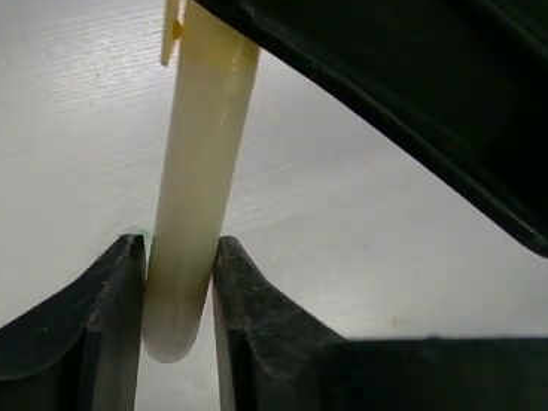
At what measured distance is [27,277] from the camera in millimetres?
356

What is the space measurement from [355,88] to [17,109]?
321 mm

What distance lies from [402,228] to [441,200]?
43 mm

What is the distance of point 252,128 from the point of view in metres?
0.423

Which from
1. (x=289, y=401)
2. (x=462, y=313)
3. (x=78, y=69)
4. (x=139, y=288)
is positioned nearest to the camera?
(x=289, y=401)

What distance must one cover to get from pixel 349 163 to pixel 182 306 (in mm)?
333

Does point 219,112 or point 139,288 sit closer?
point 219,112

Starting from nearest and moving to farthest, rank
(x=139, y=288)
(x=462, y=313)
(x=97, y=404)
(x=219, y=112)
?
(x=97, y=404) → (x=219, y=112) → (x=139, y=288) → (x=462, y=313)

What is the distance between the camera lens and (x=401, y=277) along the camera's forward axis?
1.524 feet

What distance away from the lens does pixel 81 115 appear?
37.4 centimetres

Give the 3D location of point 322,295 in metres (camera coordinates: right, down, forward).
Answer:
(0.034, 0.066, 0.437)

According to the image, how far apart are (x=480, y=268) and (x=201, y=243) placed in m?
0.412

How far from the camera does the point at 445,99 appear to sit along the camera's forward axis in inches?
3.89

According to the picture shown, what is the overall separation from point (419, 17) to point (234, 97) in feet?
0.117

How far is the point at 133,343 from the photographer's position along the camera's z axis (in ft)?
0.399

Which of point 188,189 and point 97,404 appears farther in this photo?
point 188,189

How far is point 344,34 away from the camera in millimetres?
91

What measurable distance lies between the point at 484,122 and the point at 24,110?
1.079 feet

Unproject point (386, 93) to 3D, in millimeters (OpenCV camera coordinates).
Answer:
(18, -18, 97)

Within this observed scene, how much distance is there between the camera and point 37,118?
1.192 feet

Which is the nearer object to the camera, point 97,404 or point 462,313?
point 97,404

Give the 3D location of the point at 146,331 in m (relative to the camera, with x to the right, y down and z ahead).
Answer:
(-0.031, 0.030, 0.138)

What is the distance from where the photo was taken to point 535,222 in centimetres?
10.6
